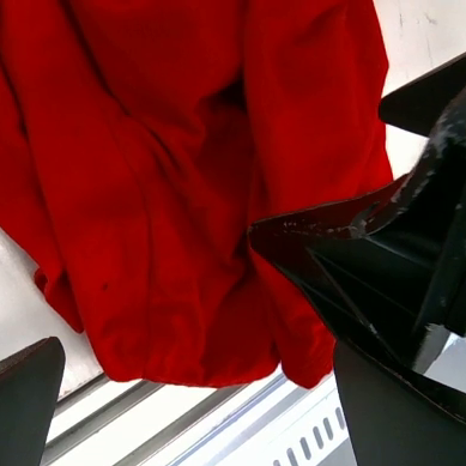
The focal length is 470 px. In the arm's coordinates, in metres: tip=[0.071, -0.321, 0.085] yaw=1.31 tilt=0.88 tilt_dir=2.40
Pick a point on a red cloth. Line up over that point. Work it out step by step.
Red cloth: pixel (98, 122)
Where the gripper would land: (128, 318)
Gap right in the image ≈ -0.011 m
Gap up in the image ≈ 0.081 m
Image right, in the arm's axes = (cos(yaw), sin(yaw)) = (cos(1.31), sin(1.31)) = (0.258, 0.966)
Image up, in the arm's axes = (-sin(yaw), cos(yaw)) = (-0.966, 0.258)
Move = gap right × image right + gap up × image up = -0.011 × (0.258, 0.966) + 0.081 × (-0.966, 0.258) = (-0.081, 0.010) m
Goal = tip + move = (0.071, -0.321) + (-0.081, 0.010) = (-0.010, -0.311) m
Distance to move = √((-0.081)² + 0.010²) = 0.082 m
Lined up before moving (within 0.02 m)? 0.082 ≥ 0.02, so no
